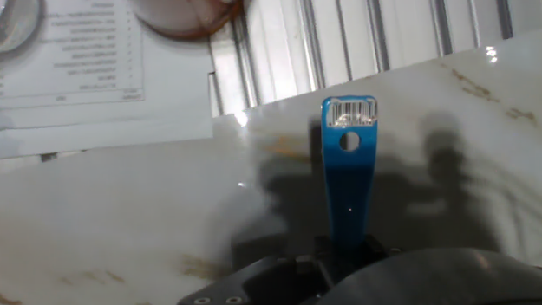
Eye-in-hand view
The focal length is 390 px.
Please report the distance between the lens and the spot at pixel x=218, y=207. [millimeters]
~264 millimeters

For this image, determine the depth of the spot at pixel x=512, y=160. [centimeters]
~27.2 centimeters

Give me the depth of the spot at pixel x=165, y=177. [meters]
~0.262 meters

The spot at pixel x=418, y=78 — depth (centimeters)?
~26.7 centimeters

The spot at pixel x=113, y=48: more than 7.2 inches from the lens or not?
yes

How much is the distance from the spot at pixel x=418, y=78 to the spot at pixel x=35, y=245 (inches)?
~10.9 inches

